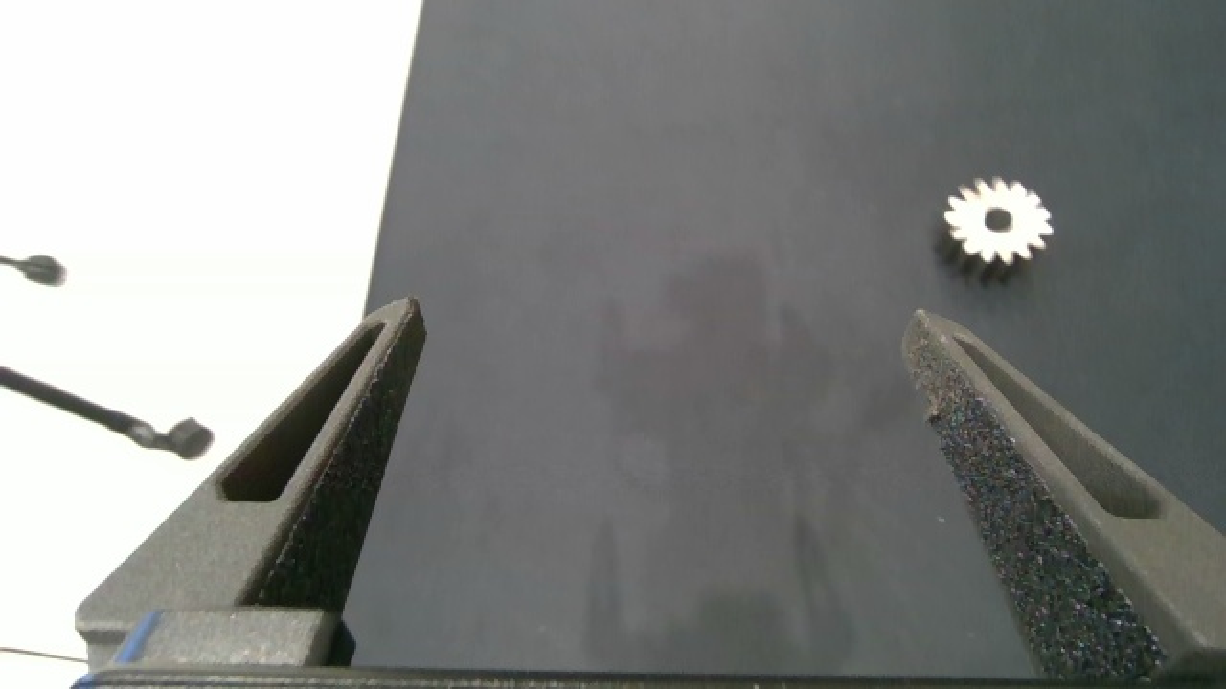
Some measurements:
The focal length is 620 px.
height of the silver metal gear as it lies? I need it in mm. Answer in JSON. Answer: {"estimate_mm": 30}
